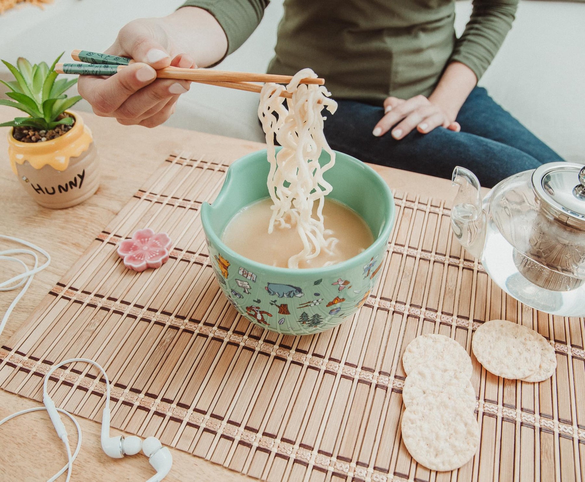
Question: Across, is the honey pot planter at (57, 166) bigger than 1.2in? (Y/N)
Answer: Y

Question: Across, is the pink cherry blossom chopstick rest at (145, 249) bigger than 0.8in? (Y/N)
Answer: Y

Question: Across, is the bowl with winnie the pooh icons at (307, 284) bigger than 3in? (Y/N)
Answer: Y

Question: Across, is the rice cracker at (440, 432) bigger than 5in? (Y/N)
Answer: N

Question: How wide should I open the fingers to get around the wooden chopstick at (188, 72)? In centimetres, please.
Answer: Around 0.7cm

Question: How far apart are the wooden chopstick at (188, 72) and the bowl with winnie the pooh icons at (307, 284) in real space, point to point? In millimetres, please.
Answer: Around 177mm

